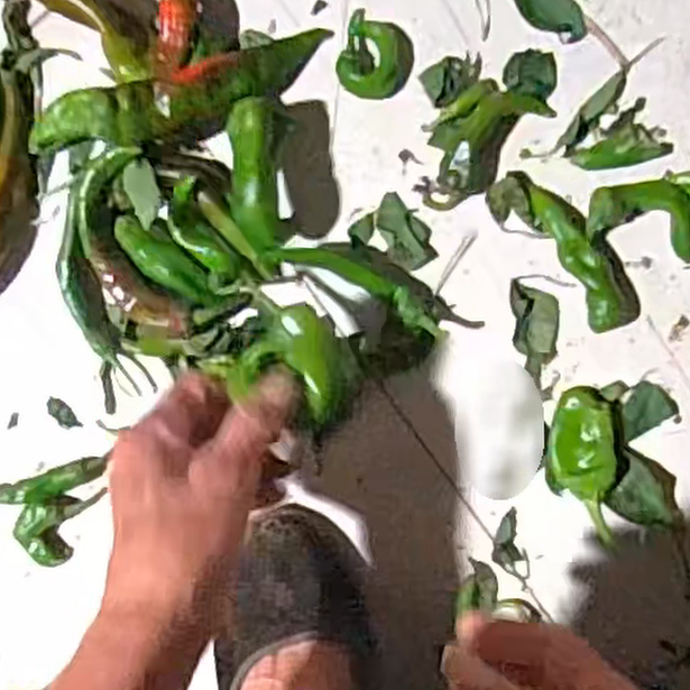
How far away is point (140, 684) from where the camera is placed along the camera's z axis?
1.056 feet

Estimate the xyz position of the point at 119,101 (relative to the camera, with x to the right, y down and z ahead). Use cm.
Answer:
(-11.2, -12.1, 44.5)

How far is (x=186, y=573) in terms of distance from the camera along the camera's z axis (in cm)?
34.0

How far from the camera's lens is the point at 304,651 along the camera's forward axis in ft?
1.527

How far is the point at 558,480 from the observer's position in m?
0.469

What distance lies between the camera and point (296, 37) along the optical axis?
1.559ft

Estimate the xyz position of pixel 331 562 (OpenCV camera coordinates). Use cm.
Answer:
(-0.8, 12.4, 48.7)

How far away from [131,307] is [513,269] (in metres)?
0.210

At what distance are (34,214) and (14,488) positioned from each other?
0.517 ft

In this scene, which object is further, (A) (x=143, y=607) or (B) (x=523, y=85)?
(B) (x=523, y=85)

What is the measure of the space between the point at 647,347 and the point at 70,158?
1.109 ft

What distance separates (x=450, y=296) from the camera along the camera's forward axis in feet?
1.573

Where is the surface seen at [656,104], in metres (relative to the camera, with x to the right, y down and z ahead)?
(0.165, -0.127, 0.459)

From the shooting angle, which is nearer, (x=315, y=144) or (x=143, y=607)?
(x=143, y=607)

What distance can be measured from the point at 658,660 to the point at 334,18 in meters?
0.403

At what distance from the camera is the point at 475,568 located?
0.488 meters

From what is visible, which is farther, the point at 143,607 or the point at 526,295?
the point at 526,295

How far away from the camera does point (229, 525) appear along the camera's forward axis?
14.10 inches

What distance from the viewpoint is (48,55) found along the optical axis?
0.497 metres

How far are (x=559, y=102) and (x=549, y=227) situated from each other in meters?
0.066

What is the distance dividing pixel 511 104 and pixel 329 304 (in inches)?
5.71
